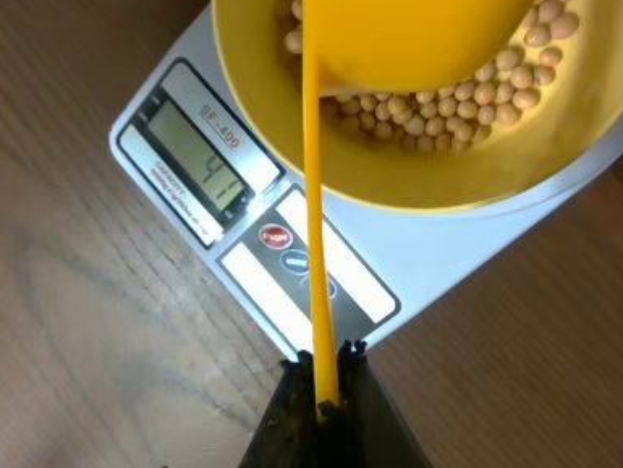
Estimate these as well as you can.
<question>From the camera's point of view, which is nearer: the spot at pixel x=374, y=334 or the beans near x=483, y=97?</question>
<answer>The beans near x=483, y=97 is closest.</answer>
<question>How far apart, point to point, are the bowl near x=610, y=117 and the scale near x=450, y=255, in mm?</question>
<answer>Roughly 89 millimetres.</answer>
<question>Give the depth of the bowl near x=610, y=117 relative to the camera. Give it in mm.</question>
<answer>Approximately 127 millimetres.</answer>
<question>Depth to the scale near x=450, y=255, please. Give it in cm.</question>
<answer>20.6 centimetres or so.</answer>
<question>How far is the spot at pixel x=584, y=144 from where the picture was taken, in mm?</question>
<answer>The spot at pixel x=584, y=144 sits about 130 millimetres away.</answer>
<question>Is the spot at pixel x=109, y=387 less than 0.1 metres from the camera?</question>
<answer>No</answer>
